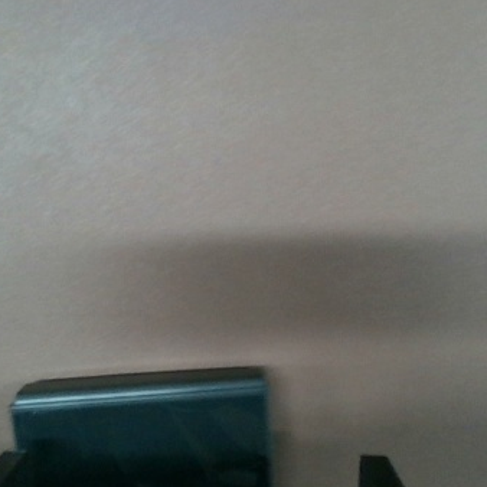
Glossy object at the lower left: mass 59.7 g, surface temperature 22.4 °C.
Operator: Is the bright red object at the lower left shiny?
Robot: It's shiny, but dark teal, not red.
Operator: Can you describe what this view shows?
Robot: A mostly empty, beige-grey surface fills the view, with a soft shadow band across it. A dark teal, glossy object with a straight top edge sits at the lower left, and small black tips, likely the gripper's, show at the bottom.
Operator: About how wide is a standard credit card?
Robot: A standard credit card is about 8.6 centimetres wide along its longer side.
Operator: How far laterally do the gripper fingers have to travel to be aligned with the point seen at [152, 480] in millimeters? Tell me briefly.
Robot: Roughly 13 millimeters left for the point seen at [152, 480].
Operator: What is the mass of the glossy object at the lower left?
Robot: 59.7 g
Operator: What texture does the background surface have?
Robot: It has a fine, slightly grainy texture.
